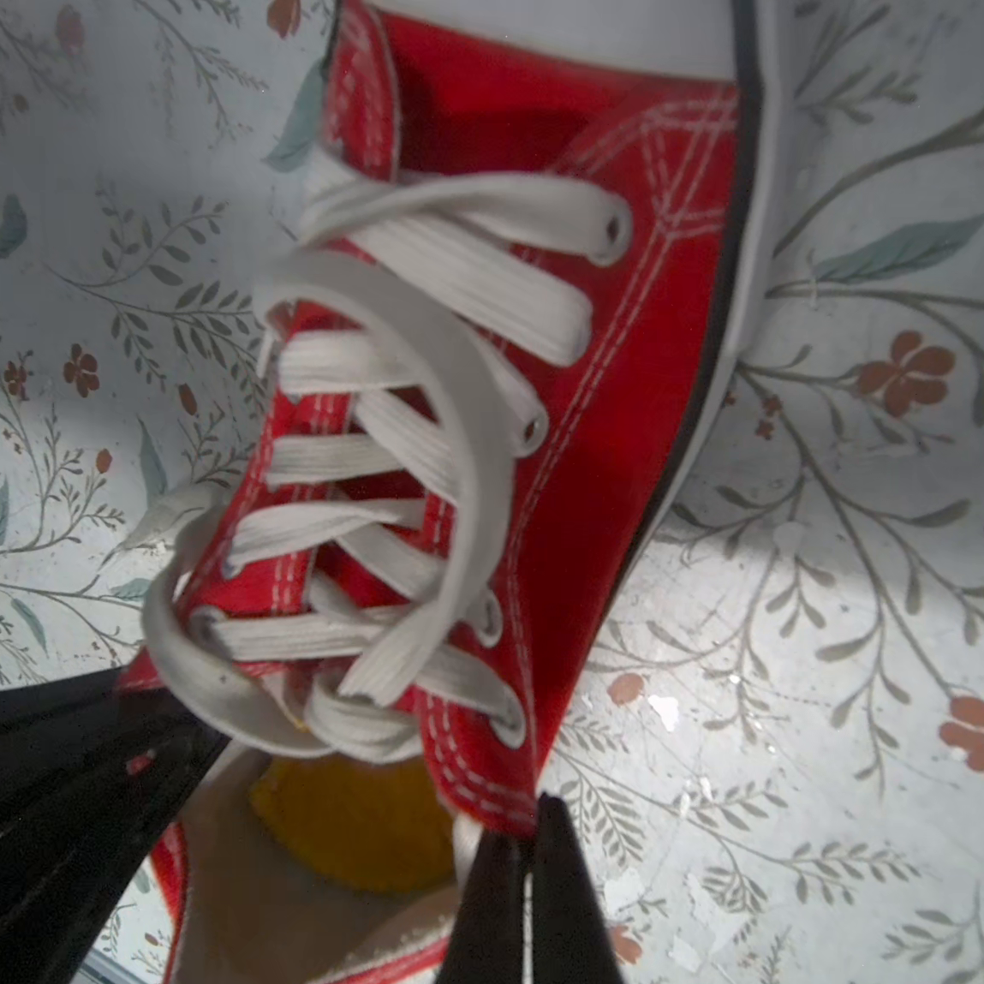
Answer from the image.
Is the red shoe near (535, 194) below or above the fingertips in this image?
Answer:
Above.
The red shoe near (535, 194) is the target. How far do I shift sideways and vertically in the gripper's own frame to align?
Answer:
Left by 1 mm and up by 88 mm.
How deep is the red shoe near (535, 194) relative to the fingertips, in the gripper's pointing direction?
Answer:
About 36 mm.
